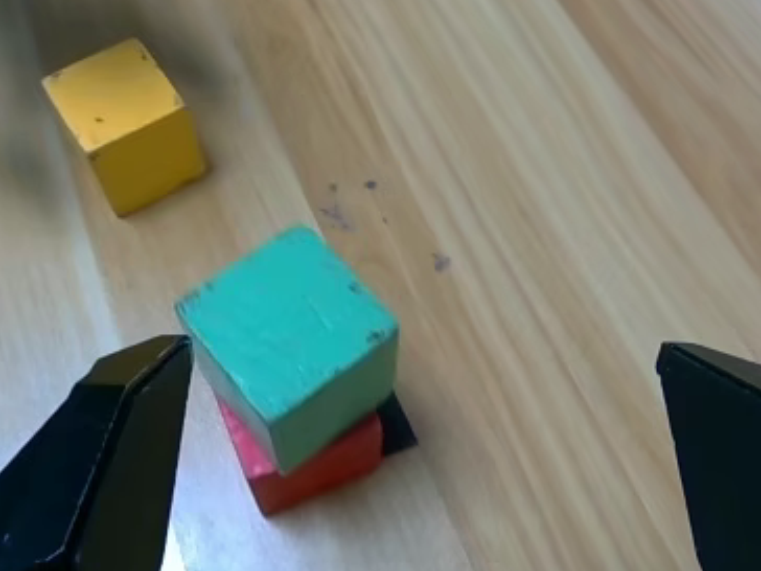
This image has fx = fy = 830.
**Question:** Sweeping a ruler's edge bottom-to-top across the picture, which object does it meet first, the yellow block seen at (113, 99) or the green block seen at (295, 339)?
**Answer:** The green block

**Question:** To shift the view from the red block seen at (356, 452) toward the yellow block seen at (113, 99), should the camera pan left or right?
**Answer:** Left

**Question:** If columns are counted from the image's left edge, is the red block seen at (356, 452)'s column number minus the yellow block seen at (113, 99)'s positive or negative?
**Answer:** Positive

